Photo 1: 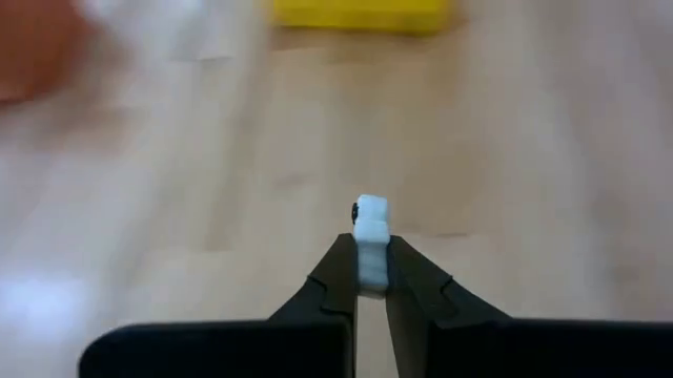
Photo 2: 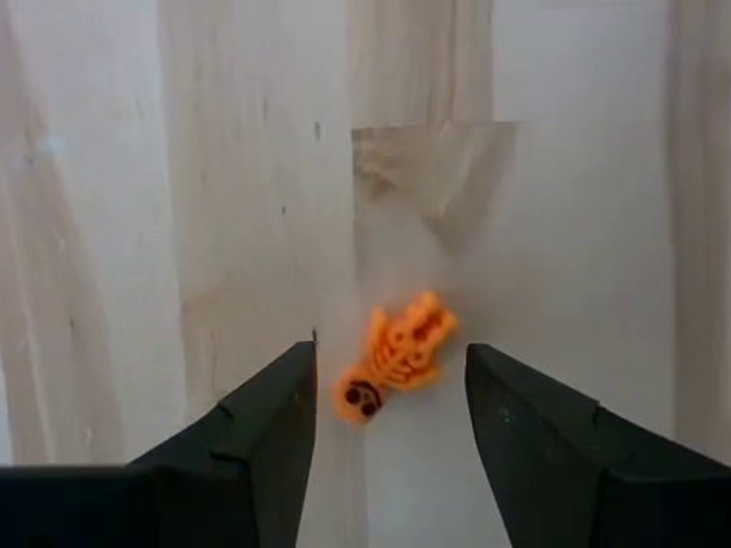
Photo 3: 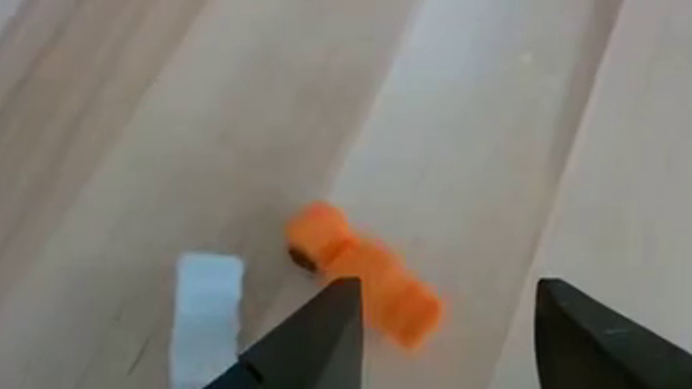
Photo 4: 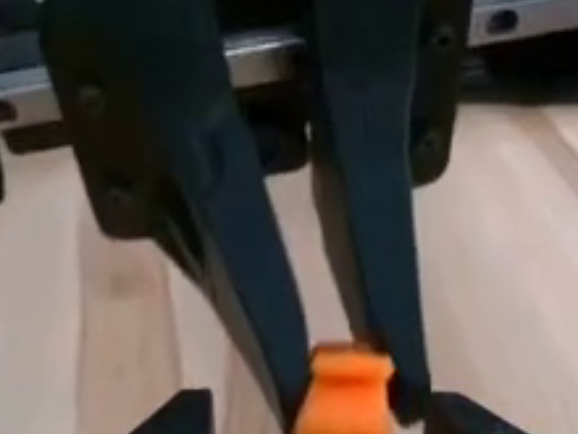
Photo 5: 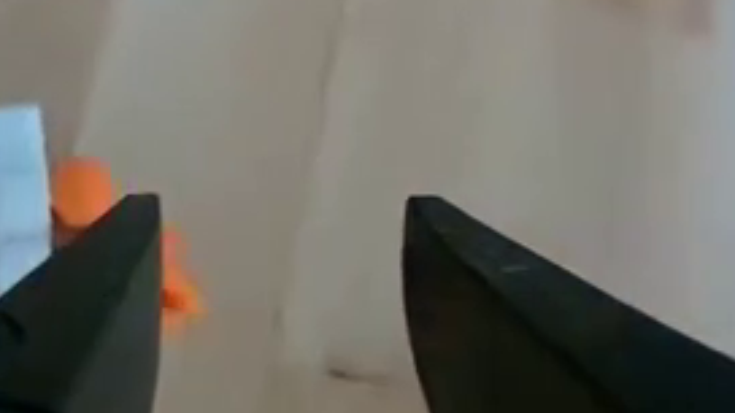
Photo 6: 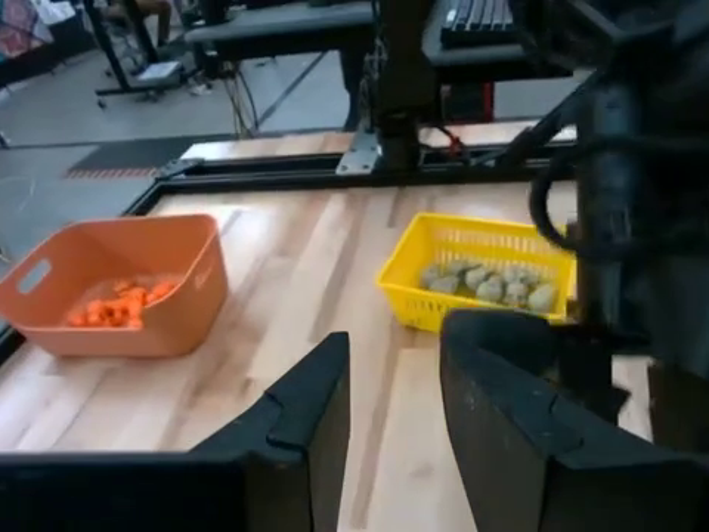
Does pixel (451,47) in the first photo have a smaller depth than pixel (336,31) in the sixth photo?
yes
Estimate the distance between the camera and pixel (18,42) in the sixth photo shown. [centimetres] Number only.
507.9
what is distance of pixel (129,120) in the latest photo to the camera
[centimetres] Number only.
376.8
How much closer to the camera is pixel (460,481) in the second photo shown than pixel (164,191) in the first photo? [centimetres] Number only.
7.8
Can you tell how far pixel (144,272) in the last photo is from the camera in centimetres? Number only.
54.9
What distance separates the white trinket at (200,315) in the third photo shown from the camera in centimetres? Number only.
10.8
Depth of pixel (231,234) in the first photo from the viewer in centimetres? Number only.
18.4
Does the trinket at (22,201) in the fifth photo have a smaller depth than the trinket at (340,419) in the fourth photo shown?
no
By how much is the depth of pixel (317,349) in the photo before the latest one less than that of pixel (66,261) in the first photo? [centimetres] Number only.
2.6
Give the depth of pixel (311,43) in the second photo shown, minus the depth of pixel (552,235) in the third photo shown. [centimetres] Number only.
-2.1
